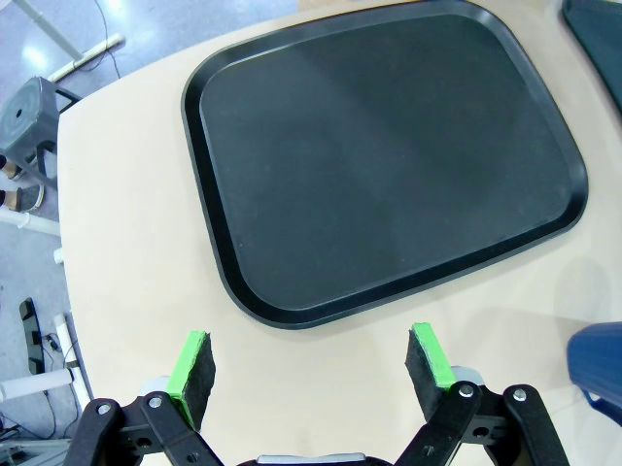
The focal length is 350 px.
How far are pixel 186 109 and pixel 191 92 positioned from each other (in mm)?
19

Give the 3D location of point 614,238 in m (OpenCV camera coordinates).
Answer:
(0.305, -0.001, 0.257)

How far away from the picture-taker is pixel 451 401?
0.288 feet

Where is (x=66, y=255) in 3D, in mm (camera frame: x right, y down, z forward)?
(-242, 17, 291)

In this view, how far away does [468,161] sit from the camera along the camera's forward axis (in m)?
0.27

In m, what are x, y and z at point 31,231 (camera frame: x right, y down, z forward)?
(-1.266, -0.034, 1.244)

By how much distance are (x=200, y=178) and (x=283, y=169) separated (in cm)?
6.8

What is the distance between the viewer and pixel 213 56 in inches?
11.65

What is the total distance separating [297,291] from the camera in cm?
26.7

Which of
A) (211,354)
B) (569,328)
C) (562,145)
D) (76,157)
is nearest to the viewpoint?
(211,354)

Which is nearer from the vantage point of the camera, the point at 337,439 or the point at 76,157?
the point at 337,439

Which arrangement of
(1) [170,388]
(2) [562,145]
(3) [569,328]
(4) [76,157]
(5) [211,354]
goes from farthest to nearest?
(4) [76,157] > (2) [562,145] > (3) [569,328] > (5) [211,354] > (1) [170,388]

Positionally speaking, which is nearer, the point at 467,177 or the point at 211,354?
the point at 211,354

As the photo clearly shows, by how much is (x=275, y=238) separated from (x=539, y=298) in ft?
0.76

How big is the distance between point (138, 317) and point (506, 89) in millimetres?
402

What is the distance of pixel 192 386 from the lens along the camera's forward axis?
10.6cm

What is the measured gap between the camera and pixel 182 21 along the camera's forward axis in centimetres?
134.7

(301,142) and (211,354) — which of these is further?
(301,142)

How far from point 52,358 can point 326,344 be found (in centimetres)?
148.5

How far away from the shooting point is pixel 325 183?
27.9 centimetres

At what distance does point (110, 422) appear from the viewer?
0.08 m

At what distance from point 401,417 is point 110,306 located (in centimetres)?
26.9

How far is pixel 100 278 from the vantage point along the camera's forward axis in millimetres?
285
